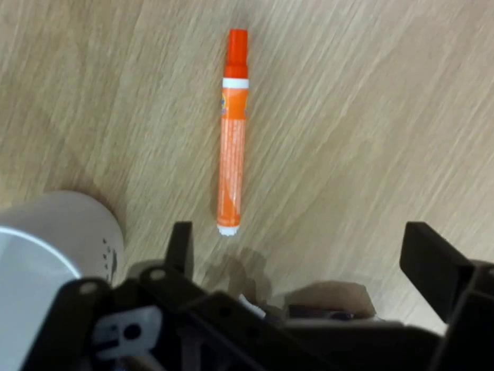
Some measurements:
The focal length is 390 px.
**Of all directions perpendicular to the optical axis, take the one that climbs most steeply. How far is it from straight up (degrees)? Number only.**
73

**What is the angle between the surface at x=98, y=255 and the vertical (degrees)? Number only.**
7

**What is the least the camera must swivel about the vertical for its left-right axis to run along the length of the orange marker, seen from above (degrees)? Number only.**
86

